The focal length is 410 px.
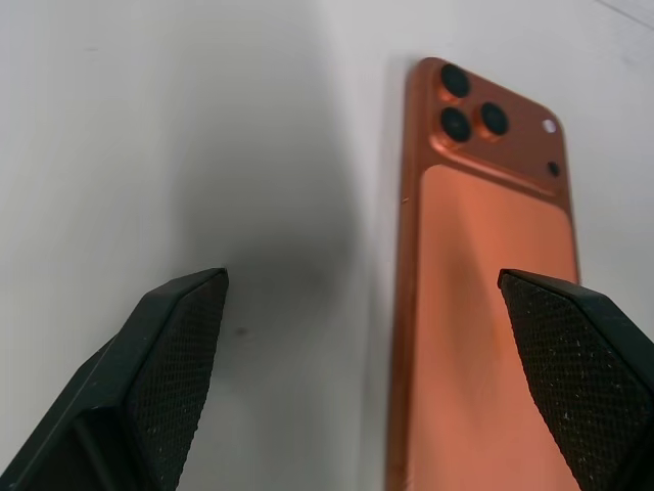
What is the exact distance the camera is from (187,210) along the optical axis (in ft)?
0.354

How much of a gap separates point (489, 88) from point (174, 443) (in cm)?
15.4

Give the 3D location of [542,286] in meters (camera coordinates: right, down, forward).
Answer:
(0.045, 0.008, 0.084)

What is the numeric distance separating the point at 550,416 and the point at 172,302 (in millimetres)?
76

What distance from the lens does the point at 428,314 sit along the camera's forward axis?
0.372 ft

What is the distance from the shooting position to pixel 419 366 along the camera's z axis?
10.8cm

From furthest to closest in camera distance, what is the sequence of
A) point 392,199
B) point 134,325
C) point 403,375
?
1. point 392,199
2. point 403,375
3. point 134,325

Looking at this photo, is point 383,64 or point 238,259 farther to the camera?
point 383,64

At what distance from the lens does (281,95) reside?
0.130 m

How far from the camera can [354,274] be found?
0.125 metres

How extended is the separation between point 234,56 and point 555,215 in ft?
0.426

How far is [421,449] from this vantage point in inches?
4.00

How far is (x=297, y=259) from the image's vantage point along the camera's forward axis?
0.383 feet

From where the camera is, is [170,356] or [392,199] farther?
[392,199]

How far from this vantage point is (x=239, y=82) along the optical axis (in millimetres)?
125

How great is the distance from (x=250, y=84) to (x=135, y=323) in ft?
0.288

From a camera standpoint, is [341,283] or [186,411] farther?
[341,283]

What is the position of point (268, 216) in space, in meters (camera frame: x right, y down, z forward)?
(-0.017, -0.009, 0.116)

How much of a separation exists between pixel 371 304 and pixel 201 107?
0.252ft

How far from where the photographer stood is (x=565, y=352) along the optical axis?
7.4 cm

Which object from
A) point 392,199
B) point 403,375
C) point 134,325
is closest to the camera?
point 134,325

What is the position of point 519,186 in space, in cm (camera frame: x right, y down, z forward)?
(7.1, -2.2, 14.9)

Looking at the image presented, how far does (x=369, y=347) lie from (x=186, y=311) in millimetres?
60
